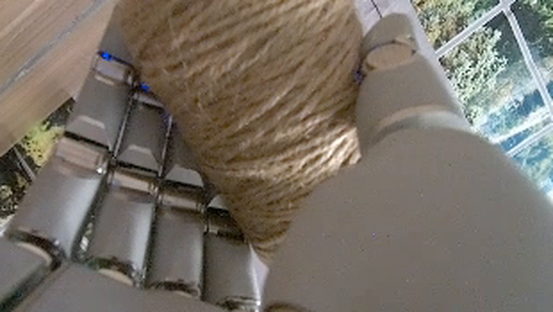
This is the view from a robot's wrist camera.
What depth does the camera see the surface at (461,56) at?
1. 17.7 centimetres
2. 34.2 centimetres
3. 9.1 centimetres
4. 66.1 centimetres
4. 66.1 centimetres

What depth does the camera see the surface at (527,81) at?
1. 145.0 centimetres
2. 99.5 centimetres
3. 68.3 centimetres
3. 68.3 centimetres

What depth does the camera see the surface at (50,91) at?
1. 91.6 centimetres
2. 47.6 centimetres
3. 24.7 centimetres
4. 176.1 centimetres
2. 47.6 centimetres

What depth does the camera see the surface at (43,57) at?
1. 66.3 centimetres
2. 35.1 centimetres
2. 35.1 centimetres

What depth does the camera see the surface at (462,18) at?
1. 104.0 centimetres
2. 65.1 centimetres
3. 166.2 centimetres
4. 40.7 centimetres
2. 65.1 centimetres

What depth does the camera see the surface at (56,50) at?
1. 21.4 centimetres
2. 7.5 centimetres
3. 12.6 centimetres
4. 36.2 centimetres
4. 36.2 centimetres

